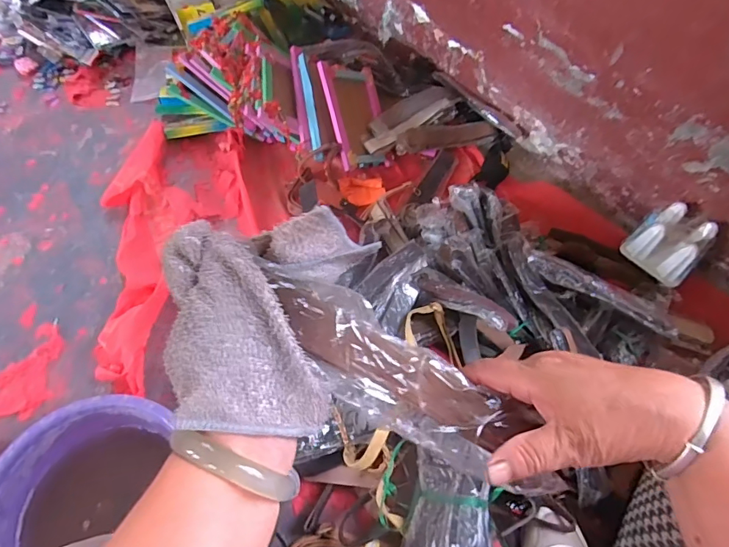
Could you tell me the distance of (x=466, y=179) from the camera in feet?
3.472

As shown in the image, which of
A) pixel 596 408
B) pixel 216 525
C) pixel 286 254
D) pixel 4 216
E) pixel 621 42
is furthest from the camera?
pixel 4 216

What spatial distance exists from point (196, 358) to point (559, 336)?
2.041 ft

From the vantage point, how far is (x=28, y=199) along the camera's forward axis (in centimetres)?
100.6

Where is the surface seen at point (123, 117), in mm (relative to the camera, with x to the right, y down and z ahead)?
(-586, -379, 1151)

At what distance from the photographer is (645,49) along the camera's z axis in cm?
81.4

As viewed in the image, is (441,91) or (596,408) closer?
(596,408)

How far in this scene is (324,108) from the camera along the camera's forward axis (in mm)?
967

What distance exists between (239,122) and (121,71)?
462 mm

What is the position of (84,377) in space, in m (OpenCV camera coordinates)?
(-0.484, 0.180, 0.818)

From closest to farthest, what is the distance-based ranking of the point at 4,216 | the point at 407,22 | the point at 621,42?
1. the point at 621,42
2. the point at 4,216
3. the point at 407,22

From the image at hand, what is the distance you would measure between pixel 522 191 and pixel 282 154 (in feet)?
1.819

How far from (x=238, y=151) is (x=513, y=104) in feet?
2.088

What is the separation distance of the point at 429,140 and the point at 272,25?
1.686 feet

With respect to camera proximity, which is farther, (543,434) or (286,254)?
(286,254)

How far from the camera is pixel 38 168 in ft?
3.474

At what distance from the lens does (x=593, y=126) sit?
0.973 m

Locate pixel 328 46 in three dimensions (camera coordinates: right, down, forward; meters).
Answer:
(-0.081, -0.511, 1.069)

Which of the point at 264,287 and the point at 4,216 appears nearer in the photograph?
the point at 264,287

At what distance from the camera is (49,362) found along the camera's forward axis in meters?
0.826

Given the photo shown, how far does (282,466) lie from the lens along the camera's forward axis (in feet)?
0.880

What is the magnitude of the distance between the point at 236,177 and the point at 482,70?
2.007ft

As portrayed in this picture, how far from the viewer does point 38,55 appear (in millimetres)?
1222
